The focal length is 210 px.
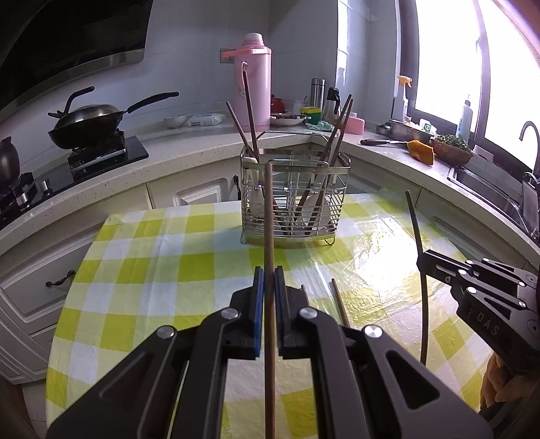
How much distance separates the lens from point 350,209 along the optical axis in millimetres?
464

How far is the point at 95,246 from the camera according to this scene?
1.049 ft

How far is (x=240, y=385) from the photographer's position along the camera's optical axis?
169 millimetres

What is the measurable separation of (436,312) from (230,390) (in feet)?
1.026

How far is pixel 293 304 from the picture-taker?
84mm

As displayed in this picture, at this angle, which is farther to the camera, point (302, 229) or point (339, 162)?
point (302, 229)

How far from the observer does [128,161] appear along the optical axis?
0.436 m

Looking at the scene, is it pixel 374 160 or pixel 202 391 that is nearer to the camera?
pixel 202 391

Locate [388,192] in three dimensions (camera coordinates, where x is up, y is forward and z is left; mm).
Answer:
(88, 553, -362)

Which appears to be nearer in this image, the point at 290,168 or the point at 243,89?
the point at 290,168

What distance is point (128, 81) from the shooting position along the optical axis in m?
0.635

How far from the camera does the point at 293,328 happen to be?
0.071 metres

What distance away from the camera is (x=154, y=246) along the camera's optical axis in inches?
13.31

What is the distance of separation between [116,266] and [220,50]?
1141 millimetres

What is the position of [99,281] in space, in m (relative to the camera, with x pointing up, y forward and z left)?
(-0.101, 0.255, 0.288)

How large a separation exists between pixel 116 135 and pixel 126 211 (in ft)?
0.941

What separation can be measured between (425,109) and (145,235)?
1.458 metres
